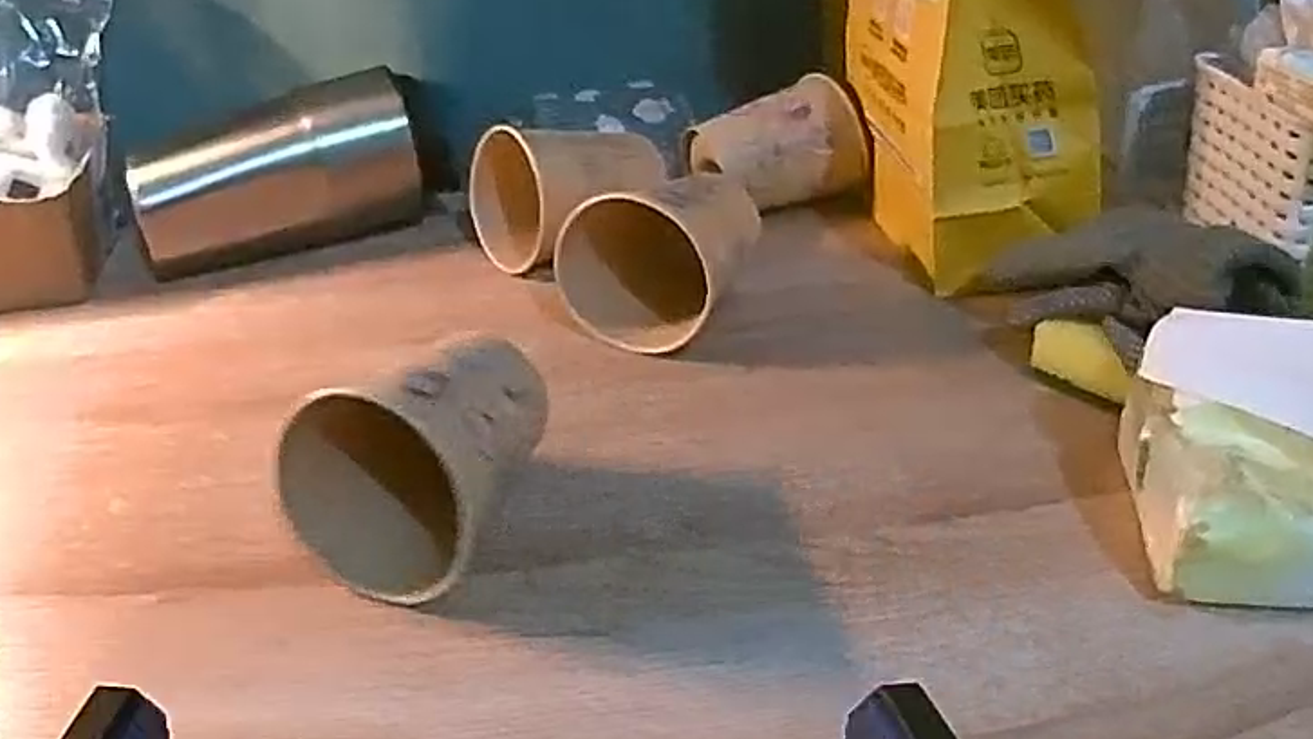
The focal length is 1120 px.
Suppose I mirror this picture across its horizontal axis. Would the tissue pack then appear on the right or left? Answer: right
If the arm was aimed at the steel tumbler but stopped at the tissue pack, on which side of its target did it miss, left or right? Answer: right
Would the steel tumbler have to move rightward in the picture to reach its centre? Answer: yes
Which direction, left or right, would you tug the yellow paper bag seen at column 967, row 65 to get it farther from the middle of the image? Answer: right
